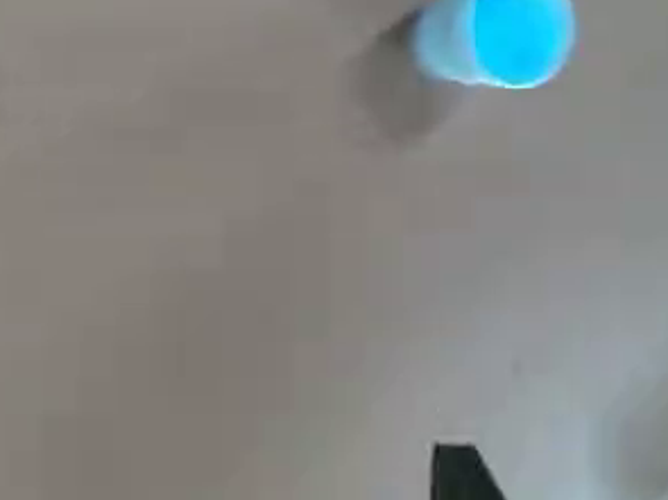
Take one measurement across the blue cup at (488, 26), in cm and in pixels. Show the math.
Physical size ≈ 10.1 cm
Edge pixels: (415, 26), (574, 26)
Size in pixels = 574 − 415 = 159 px
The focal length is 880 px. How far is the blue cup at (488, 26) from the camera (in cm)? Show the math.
Distance = focal length × physical size / size in pixels = 880 × 10.1 / 159 = 55.9 cm
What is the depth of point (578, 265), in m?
0.670
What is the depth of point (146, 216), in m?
0.561
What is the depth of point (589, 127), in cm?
66.6
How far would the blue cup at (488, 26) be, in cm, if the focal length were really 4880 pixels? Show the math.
Distance = focal length × physical size / size in pixels = 4880 × 10.1 / 159 = 310.0 cm
